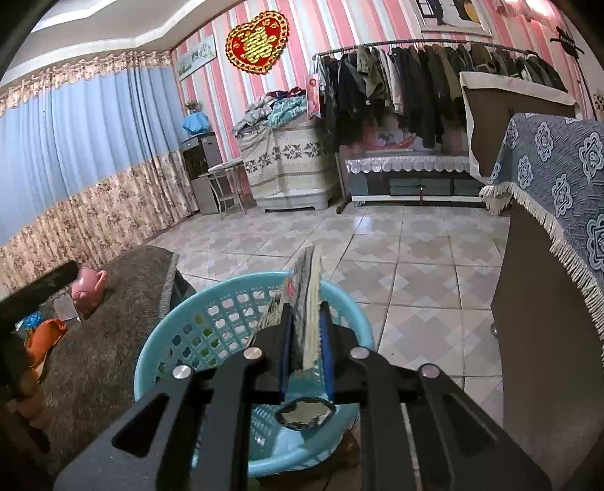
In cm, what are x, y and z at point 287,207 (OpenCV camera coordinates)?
(-15.1, -36.8, 213.4)

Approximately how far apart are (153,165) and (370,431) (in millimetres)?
3161

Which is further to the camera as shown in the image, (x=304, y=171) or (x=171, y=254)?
(x=304, y=171)

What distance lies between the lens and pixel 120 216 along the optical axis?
2.066 meters

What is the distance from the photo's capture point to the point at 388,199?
177.6 centimetres

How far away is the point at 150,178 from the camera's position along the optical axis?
2.342 meters

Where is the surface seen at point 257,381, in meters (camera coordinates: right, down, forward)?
(-0.015, 0.043, 0.066)

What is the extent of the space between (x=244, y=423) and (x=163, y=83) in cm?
366.6

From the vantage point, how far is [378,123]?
5.844 feet

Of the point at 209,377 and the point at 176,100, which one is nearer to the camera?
the point at 209,377

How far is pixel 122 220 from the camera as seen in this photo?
209.8 cm

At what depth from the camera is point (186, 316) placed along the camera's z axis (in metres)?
0.271

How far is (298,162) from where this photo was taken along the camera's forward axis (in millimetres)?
1857

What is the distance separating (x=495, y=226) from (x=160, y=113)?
12.188ft

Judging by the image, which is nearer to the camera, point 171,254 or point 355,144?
point 171,254

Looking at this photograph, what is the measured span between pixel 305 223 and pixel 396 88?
1.233m

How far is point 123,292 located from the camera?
0.329 meters
